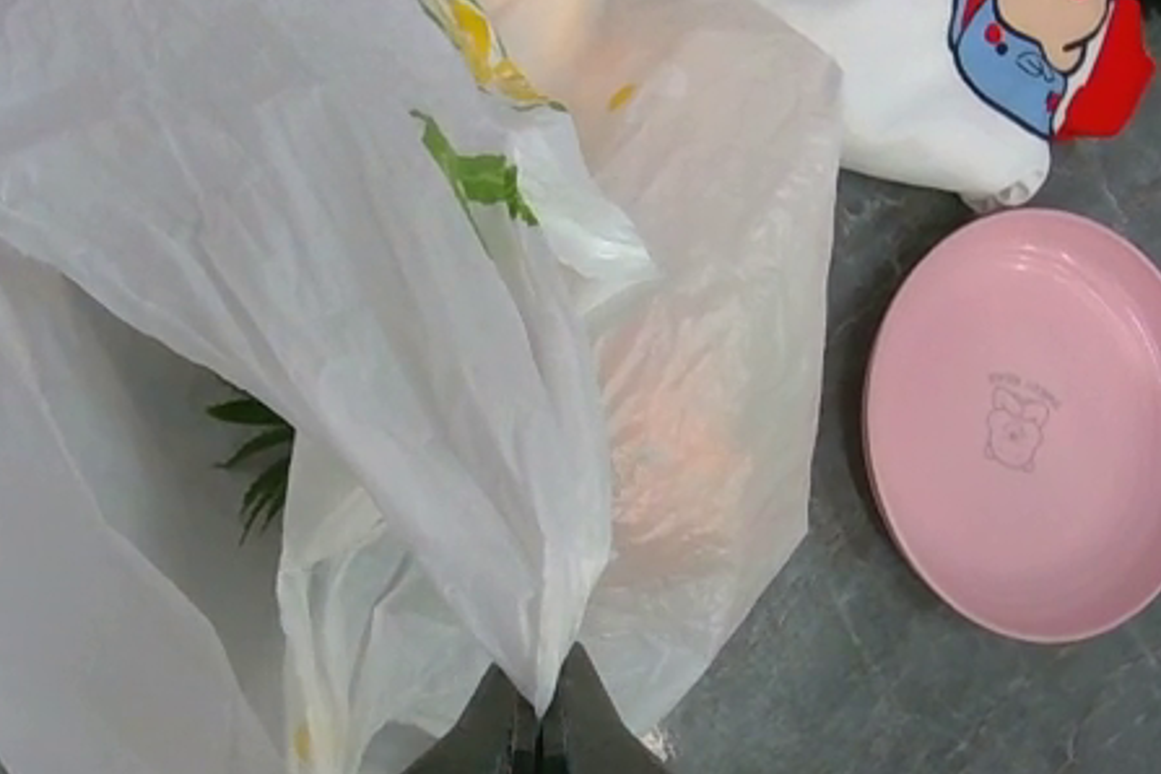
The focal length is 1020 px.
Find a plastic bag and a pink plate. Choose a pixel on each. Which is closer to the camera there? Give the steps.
Plastic bag: pixel (188, 141), depth ≈ 15.1 cm
Pink plate: pixel (1042, 432), depth ≈ 49.1 cm
Compare the depths: 15.1 < 49.1
Closer: plastic bag
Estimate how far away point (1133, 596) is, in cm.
48.5
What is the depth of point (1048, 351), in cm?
49.1
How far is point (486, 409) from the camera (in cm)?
13.9
